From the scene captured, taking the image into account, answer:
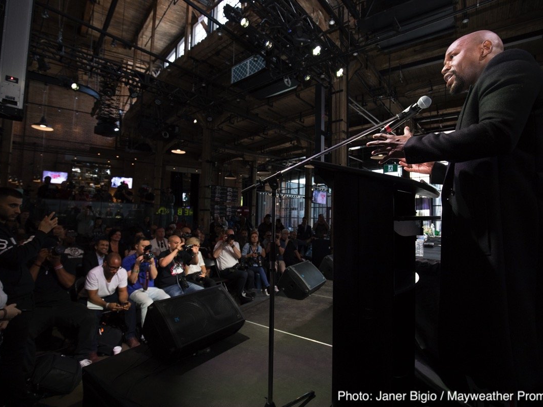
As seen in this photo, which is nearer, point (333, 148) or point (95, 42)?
point (333, 148)

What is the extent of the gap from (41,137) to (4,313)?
1601 centimetres

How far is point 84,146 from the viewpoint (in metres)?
15.4

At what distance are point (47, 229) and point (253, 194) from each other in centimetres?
1448

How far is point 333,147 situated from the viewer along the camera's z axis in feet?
5.20

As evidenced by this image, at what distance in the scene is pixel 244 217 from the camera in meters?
13.3

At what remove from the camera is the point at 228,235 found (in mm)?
5995

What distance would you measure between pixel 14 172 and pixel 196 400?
56.8 feet

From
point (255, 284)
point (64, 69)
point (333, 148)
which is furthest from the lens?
point (64, 69)

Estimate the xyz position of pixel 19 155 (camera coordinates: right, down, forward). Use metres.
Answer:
(-12.41, -2.34, 13.85)

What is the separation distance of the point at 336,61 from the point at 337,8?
1087 mm

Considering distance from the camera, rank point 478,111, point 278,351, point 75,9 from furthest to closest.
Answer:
point 75,9 → point 278,351 → point 478,111

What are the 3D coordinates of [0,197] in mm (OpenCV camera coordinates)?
(-2491, -58, 2588)

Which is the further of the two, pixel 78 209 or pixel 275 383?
pixel 78 209

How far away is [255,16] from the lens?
20.9 feet

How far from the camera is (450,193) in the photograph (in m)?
0.98

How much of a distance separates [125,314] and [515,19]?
353 inches

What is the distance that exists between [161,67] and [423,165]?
36.0 ft

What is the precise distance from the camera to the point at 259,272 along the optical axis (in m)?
6.20

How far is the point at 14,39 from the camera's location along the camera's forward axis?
9.39 ft

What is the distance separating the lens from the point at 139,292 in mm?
3938

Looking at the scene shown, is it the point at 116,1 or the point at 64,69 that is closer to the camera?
the point at 116,1

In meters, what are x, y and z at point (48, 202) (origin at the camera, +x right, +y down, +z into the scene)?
(-6.13, -0.03, 7.71)
